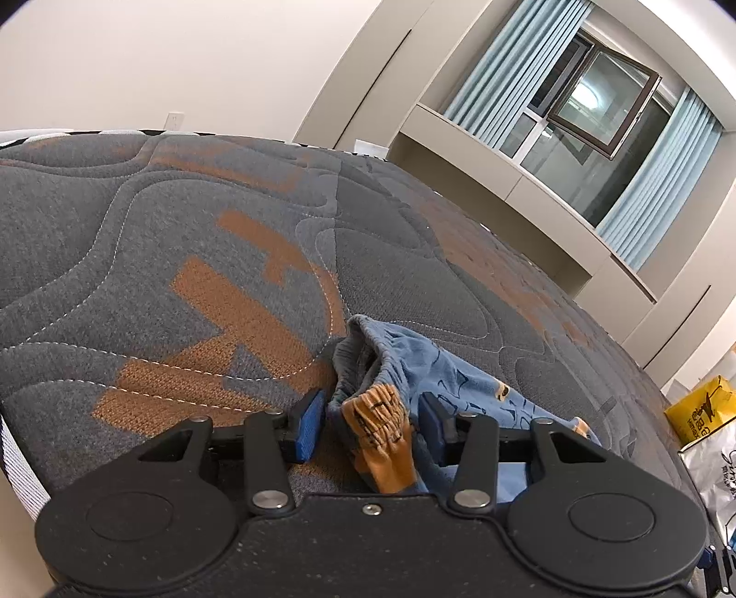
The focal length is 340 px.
Check whether the distance from the camera to point x=158, y=78 exceeds 170 centimetres.
Answer: no
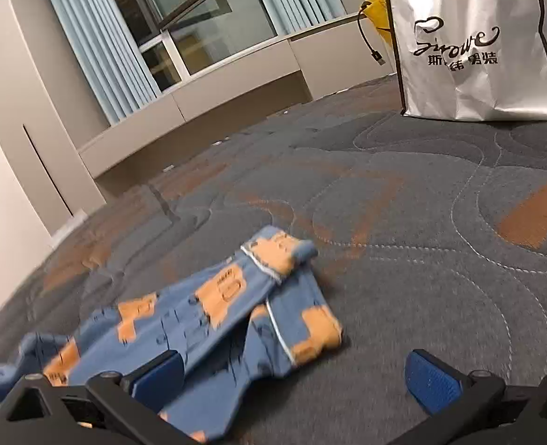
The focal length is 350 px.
Check whether the distance from the camera to point x=60, y=255 exceeds 200 centimetres.
Answer: no
